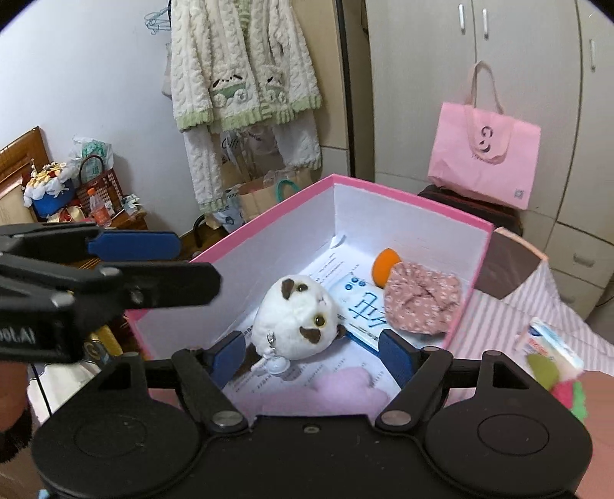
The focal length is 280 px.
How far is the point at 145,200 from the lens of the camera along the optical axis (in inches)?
51.47

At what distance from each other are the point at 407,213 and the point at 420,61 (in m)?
0.736

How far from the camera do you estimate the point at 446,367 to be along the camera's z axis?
79 millimetres

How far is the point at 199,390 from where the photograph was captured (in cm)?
6.7

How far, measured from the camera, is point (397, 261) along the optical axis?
0.313 meters

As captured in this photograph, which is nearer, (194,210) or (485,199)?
(485,199)

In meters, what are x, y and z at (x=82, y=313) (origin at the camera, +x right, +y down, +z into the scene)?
(-0.069, 0.012, 0.065)

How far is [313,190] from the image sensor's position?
1.093 ft

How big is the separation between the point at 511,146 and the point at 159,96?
1526mm

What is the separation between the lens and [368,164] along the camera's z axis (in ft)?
3.985

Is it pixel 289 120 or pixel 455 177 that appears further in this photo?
pixel 289 120

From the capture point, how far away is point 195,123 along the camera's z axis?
77.0 centimetres

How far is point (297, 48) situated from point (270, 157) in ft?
2.042

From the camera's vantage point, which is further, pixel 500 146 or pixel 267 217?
pixel 500 146

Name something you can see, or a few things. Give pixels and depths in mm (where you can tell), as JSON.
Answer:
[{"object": "orange egg-shaped sponge", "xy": [386, 261], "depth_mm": 314}, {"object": "blue-and-white booklet", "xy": [365, 307], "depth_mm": 303}, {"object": "pink floral scrunchie", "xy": [422, 301], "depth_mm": 252}, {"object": "striped cloth", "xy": [518, 326]}]

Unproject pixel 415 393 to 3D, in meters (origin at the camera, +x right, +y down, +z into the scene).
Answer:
(0.027, 0.031, 0.066)

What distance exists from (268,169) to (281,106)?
1.690 feet

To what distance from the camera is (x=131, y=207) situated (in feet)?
3.288
